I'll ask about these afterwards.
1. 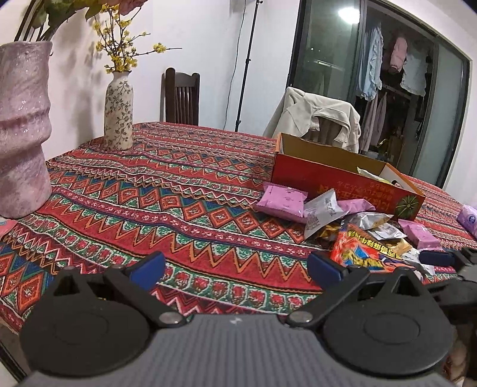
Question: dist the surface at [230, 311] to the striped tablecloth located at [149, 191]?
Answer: about 22.6cm

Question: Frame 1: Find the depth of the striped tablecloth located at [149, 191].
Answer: about 32.4cm

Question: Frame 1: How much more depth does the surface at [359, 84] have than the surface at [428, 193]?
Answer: about 154.9cm

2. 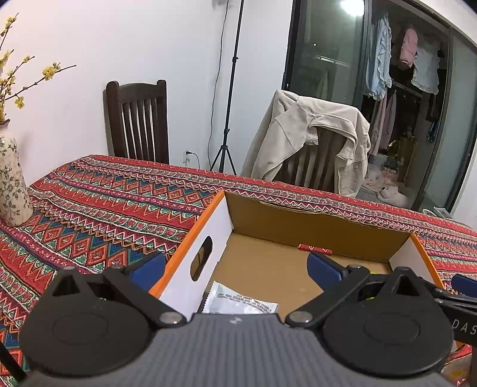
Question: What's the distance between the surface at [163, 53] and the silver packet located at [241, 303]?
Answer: about 106.8cm

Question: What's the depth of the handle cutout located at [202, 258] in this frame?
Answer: about 24.7cm

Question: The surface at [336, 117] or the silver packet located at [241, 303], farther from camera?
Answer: the surface at [336, 117]

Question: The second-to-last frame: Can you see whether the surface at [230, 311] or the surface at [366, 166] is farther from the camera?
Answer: the surface at [366, 166]

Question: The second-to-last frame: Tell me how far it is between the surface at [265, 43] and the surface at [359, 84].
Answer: about 138.0cm

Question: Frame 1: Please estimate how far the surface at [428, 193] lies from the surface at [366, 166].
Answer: about 37.4cm

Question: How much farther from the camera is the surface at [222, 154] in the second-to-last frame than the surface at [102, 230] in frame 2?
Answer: 23.2cm

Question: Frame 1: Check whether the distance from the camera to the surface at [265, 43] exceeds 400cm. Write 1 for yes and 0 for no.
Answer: 0

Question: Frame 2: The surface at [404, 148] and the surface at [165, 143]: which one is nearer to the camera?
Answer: the surface at [165, 143]

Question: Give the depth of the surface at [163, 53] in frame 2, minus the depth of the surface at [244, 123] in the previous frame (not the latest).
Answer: -106.2cm

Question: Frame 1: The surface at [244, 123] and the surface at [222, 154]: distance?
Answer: about 147.5cm

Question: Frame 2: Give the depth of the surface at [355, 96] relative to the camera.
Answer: about 152.1cm

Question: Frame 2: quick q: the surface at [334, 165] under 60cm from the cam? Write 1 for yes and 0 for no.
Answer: 0

